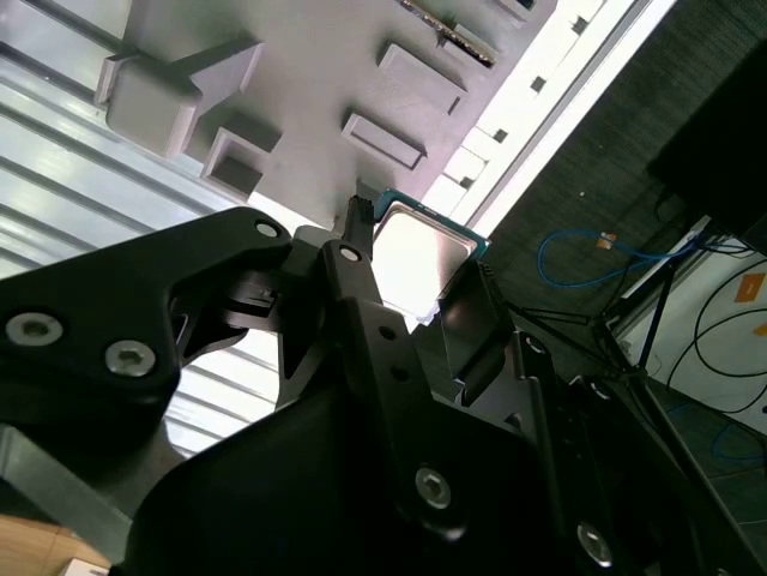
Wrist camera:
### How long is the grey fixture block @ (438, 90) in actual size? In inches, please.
2.1in.

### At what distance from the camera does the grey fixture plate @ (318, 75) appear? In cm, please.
About 30.1cm from the camera.

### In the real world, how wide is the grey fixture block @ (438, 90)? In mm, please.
Something like 18mm.

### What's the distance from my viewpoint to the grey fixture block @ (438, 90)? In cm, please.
Somewhere near 29.9cm.

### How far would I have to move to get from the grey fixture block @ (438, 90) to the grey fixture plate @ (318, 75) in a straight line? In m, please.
0.077m or so.

